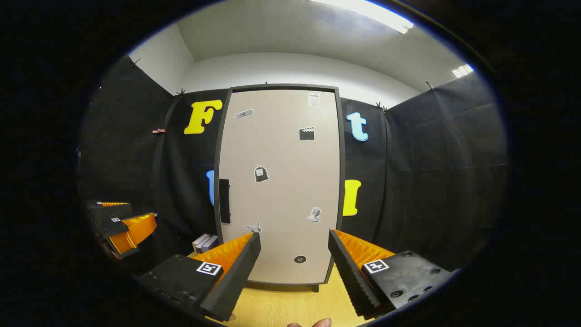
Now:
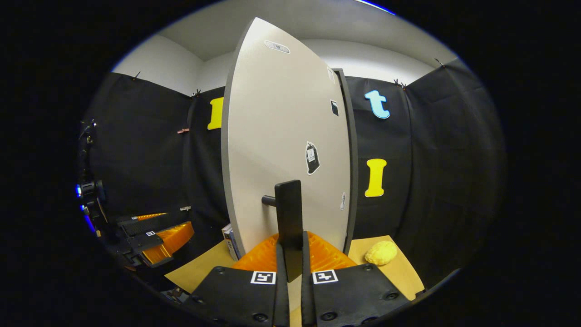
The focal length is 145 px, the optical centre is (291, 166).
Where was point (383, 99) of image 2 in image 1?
[363, 121]
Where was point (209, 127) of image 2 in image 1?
[185, 131]
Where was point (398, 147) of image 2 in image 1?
[372, 169]
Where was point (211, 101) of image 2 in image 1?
[193, 104]
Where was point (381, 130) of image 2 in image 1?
[358, 151]
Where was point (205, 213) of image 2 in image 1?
[172, 222]
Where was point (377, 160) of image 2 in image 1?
[353, 181]
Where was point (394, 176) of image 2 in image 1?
[367, 197]
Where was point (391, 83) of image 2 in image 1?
[373, 106]
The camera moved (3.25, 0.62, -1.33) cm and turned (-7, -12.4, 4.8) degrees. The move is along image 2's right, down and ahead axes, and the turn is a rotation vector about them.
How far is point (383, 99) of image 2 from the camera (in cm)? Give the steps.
Match in image 1: (363, 121)
Lens distortion: too large to triangulate
Depth by eye ≈ 76.2 cm
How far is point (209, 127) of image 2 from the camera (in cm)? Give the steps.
Match in image 1: (185, 131)
Lens distortion: too large to triangulate
Depth by eye ≈ 91.4 cm
